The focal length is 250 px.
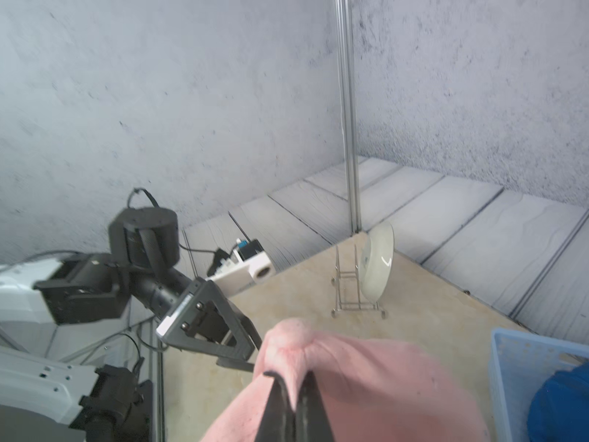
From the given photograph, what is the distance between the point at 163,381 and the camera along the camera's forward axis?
527mm

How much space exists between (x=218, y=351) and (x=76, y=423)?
13.20 inches

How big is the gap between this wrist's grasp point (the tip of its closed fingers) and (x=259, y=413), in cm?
1.9

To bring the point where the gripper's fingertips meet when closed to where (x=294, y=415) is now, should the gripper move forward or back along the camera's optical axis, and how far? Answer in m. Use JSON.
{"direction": "back", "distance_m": 0.024}

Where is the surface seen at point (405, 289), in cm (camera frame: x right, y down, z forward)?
(27.4, 16.0, 60.4)

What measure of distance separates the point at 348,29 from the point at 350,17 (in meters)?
0.022

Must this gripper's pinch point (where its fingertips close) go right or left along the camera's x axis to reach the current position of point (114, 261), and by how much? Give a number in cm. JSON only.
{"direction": "left", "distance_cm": 21.7}

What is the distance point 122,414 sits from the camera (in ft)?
1.258

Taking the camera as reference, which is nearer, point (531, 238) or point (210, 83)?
point (531, 238)

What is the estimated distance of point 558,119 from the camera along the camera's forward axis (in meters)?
0.380

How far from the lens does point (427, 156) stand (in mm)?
583

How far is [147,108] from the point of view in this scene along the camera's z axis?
0.531 m

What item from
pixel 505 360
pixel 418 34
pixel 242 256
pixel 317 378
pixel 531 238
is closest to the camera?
pixel 317 378

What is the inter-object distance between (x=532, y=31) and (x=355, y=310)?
0.539 meters

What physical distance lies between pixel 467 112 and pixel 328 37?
1.254ft

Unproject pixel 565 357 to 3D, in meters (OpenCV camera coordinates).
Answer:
(0.423, 0.198, 0.373)

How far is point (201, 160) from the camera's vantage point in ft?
2.008

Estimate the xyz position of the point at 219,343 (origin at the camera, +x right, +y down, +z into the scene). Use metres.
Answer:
(-0.080, 0.122, 0.257)

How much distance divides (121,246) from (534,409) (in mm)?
612

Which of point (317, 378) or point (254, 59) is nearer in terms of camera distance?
point (317, 378)

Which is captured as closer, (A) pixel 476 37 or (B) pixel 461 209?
(A) pixel 476 37

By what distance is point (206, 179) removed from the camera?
0.633 metres

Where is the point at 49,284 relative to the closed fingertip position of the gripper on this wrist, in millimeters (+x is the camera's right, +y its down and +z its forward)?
(-260, 7, 166)

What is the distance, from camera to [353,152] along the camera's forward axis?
77.0cm

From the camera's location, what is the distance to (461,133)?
507 millimetres

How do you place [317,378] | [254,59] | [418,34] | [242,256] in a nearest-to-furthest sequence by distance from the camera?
[317,378] < [242,256] < [418,34] < [254,59]

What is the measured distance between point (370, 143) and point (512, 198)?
361 millimetres
